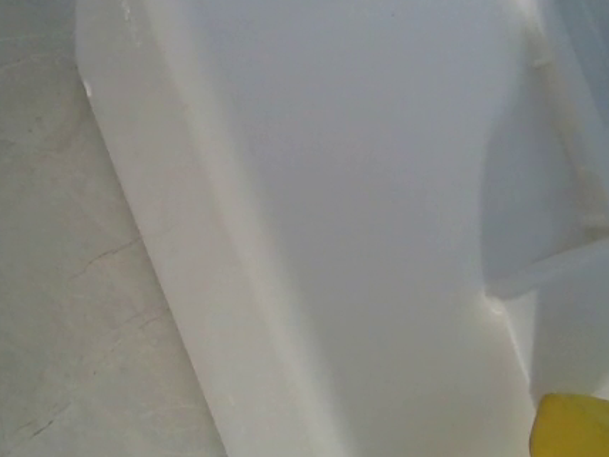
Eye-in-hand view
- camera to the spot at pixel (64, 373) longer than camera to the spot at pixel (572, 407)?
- yes
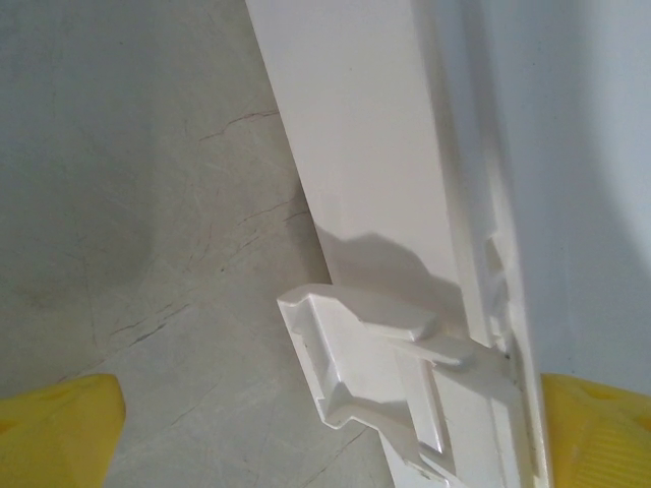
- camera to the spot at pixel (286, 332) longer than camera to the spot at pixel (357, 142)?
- yes
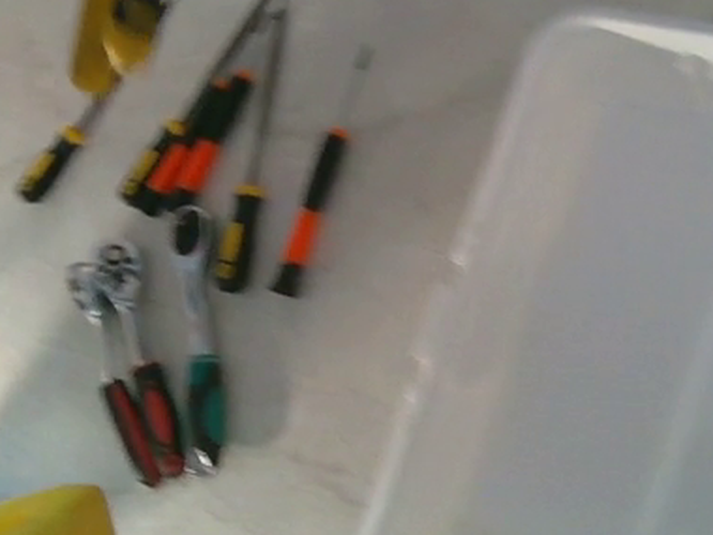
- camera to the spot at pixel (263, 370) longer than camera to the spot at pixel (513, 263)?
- yes
